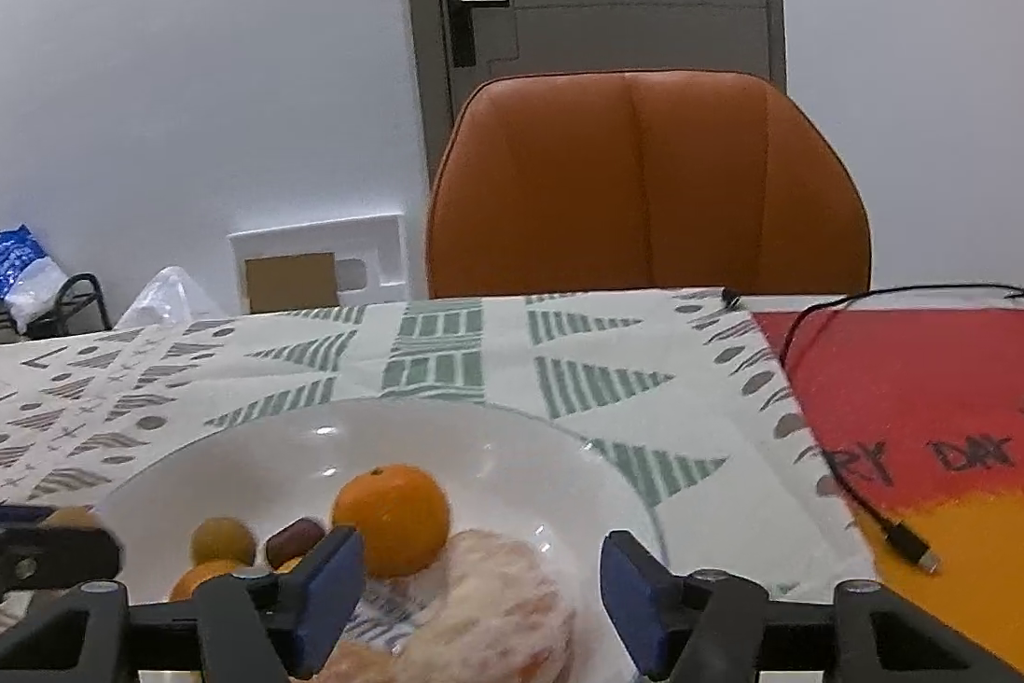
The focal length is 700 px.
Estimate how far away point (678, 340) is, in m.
0.407
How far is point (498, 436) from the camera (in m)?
0.266
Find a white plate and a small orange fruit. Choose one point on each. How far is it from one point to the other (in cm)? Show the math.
White plate: at (518, 477), depth ≈ 25.4 cm
Small orange fruit: at (399, 507), depth ≈ 23.0 cm
Offset across the image ≈ 4.2 cm
Depth offset = 25.4 − 23.0 = 2.4 cm
Total distance = √(offset across the image² + depth offset²) = √(4.2² + 2.4²) = 4.8 cm
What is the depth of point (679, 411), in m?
0.332
